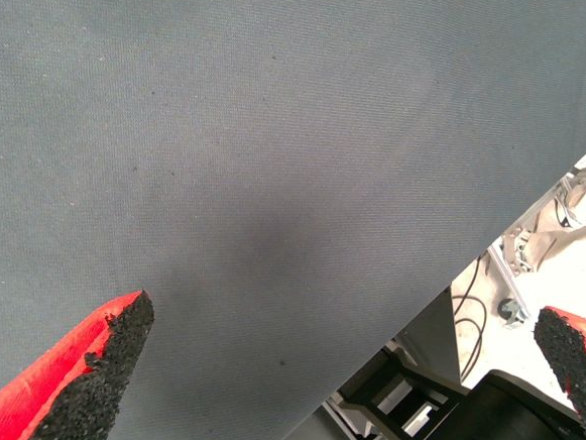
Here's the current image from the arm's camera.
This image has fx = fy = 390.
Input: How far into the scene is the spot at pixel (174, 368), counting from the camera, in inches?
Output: Around 5.9 in.
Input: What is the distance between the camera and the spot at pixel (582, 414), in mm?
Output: That's 78 mm.
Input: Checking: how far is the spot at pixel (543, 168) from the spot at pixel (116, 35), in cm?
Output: Estimated: 21.1 cm.
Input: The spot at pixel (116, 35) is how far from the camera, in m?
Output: It's about 0.140 m away.
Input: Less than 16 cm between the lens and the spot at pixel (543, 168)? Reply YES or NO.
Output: NO.
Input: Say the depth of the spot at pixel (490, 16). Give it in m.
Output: It's roughly 0.190 m from the lens.
